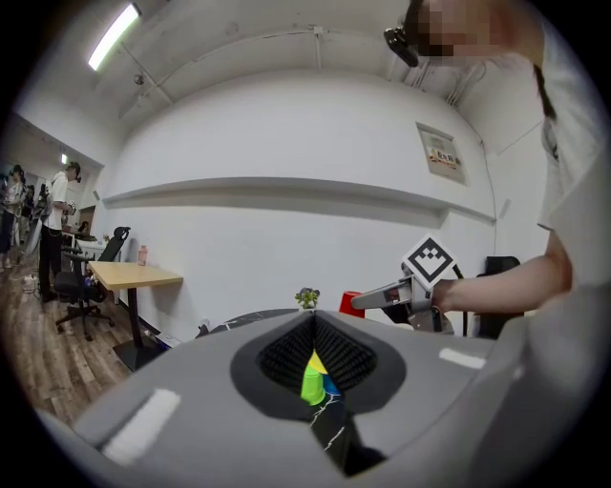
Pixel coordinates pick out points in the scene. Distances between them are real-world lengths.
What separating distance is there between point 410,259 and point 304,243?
741 millimetres

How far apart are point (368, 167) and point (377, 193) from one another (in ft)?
0.60

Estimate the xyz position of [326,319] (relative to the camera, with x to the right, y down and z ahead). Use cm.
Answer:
(1.3, 5.6, 9.5)

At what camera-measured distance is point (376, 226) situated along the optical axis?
2.947 ft

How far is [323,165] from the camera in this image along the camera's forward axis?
806 mm

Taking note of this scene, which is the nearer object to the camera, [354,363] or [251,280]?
[354,363]

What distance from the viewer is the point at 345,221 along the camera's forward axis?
91.6 centimetres

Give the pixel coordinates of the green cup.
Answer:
(313, 383)

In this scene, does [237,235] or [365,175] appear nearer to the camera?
[365,175]

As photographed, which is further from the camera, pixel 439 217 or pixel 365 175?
pixel 439 217

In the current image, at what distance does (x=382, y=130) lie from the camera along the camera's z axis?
0.83 meters

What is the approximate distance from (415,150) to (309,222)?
948 mm

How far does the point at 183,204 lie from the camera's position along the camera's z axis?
3.390 feet

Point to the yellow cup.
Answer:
[317, 362]

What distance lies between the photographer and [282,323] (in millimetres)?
89

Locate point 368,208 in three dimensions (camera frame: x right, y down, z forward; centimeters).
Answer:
(40.4, -22.7, 91.9)

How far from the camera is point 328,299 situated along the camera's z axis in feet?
2.80

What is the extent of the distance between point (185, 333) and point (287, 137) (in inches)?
68.69

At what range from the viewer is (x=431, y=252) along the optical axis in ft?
0.59
